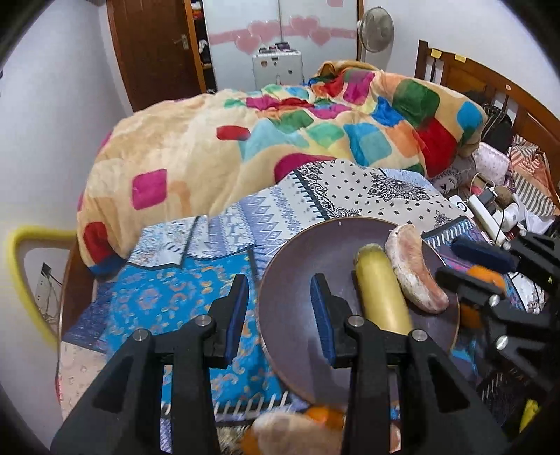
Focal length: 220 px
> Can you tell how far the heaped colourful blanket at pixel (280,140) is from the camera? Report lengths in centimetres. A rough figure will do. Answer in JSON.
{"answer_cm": 40}
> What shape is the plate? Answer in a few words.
Round
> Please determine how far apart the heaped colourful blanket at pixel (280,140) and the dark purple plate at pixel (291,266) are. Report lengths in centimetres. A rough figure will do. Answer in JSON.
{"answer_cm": 28}
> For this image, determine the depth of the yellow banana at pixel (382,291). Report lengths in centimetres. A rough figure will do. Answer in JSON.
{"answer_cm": 15}
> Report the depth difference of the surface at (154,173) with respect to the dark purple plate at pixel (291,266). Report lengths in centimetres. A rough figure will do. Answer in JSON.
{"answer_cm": 19}
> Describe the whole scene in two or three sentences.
A plate holding a yellow item and a pinkish-brown item sits on a patterned, mostly blue cloth, with a colourful blanket heaped behind it. Black robotic fingers reach in from the bottom and right edges. The setting looks like a bedroom, with a wooden-framed bed and a small fan in the background.
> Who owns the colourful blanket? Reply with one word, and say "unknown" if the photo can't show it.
Unknown
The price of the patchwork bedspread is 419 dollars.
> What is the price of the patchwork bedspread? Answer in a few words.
419 dollars
